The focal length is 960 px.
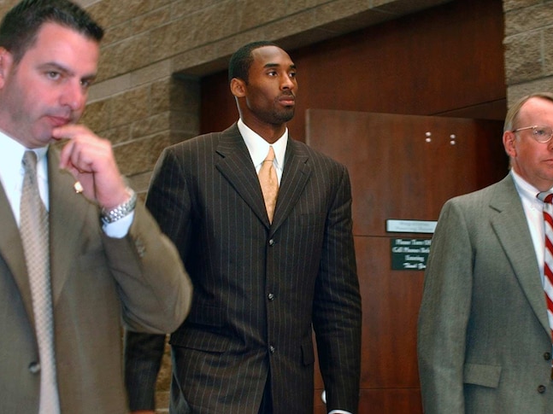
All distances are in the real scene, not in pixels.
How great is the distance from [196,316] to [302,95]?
8.54 feet

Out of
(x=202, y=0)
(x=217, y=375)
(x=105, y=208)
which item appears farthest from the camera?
(x=202, y=0)

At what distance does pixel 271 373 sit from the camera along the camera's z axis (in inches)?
113

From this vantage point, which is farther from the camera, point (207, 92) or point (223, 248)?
point (207, 92)

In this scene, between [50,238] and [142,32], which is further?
[142,32]

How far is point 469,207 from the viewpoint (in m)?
3.11

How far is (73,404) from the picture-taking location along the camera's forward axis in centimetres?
177

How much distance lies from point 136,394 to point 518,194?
1372mm

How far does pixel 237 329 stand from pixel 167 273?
1.05 metres

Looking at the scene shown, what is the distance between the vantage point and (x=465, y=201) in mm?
3131

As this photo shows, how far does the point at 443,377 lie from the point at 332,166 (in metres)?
0.79

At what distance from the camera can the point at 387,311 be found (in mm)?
4025

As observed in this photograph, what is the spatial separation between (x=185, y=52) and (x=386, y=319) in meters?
2.47

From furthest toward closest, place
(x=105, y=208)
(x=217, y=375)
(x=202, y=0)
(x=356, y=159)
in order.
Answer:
1. (x=202, y=0)
2. (x=356, y=159)
3. (x=217, y=375)
4. (x=105, y=208)

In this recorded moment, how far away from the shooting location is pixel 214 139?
320 centimetres

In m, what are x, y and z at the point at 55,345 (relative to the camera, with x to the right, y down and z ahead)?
(-0.40, 0.25, 1.76)

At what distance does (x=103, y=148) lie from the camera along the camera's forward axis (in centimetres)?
176

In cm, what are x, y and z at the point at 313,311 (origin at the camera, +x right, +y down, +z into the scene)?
(12, 34, 315)

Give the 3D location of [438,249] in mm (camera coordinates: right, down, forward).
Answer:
(523, 138, 3121)

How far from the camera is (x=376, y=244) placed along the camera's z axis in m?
4.06

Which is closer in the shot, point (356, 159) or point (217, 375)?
point (217, 375)

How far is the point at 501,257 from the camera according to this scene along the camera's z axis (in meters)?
3.00

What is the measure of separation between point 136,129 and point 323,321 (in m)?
3.26
